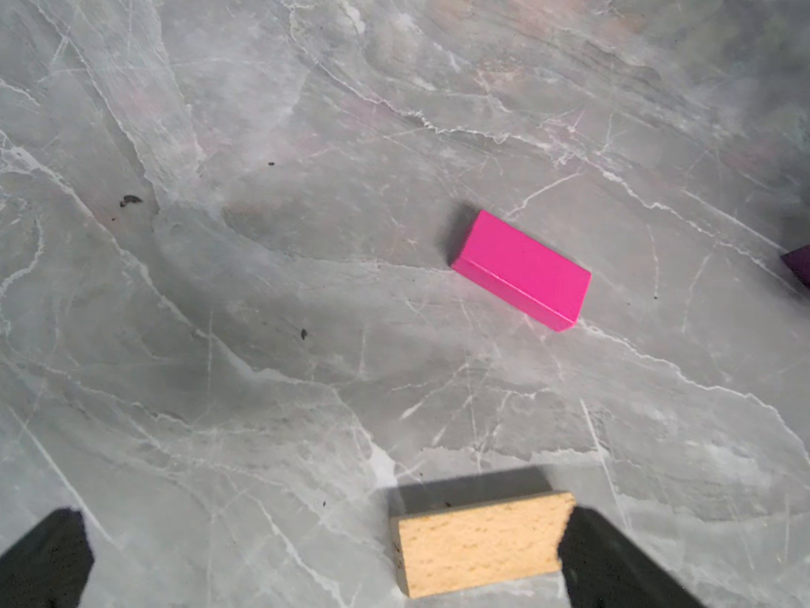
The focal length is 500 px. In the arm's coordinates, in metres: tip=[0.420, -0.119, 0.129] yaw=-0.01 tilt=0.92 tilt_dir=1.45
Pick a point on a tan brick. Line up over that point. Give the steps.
Tan brick: pixel (479, 544)
Going straight down, the gripper lands at: (294, 519)
Error right in the picture ≈ 0.072 m
Error up in the picture ≈ -0.008 m
Picture right, in the arm's axes = (cos(yaw), sin(yaw)) = (cos(-0.01), sin(-0.01)) = (1.000, -0.010)
Picture up, in the arm's axes = (-sin(yaw), cos(yaw)) = (0.010, 1.000)
Move = error right * picture right + error up * picture up = 0.072 * (1.000, -0.010) + (-0.008) * (0.010, 1.000) = (0.072, -0.009) m
New position = tip + move = (0.420, -0.119) + (0.072, -0.009) = (0.492, -0.128) m
Distance to move = sqrt(0.072^2 + (-0.009)^2) = 0.073 m
Lined up before the move (within 0.02 m)? 0.073 >= 0.02, so no
